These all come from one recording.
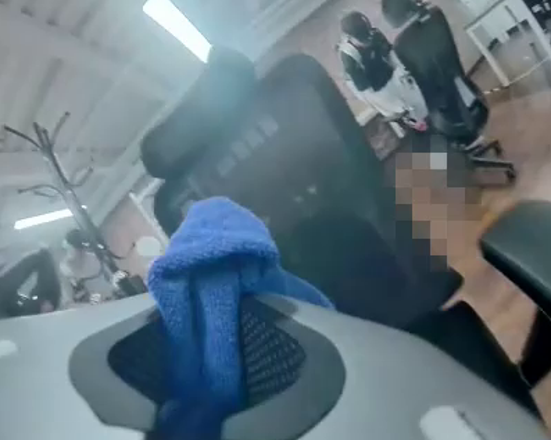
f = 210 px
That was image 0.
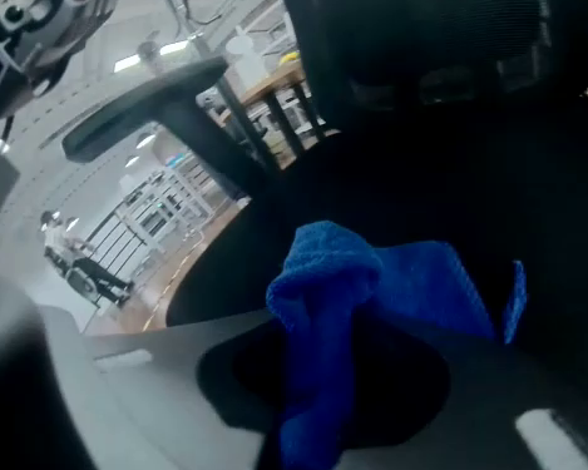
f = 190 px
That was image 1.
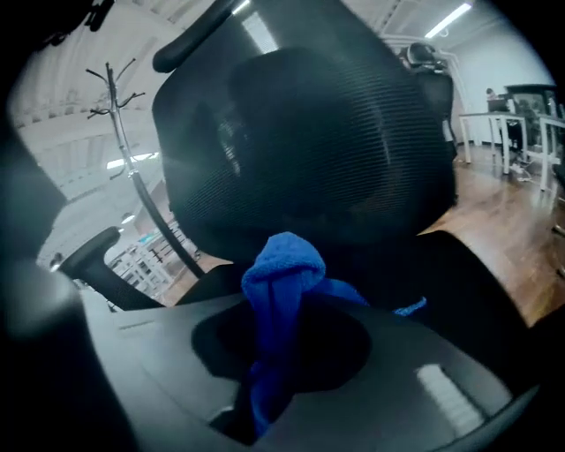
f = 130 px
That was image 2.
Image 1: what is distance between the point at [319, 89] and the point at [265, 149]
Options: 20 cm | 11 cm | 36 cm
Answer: 36 cm
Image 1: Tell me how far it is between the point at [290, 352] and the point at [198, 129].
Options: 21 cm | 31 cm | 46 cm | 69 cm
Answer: 31 cm
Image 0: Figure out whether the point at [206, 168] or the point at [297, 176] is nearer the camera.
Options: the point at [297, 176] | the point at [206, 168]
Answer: the point at [297, 176]
